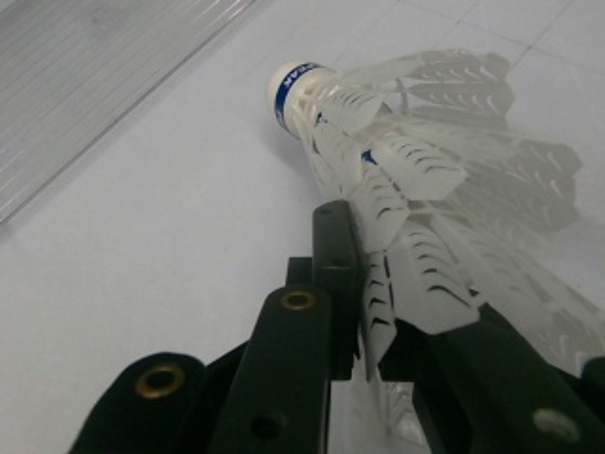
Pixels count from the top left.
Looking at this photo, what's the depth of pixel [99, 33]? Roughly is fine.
Approximately 22 cm.
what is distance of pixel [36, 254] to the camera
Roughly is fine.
Estimated at 17 cm.
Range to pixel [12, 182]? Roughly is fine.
19 cm or so.
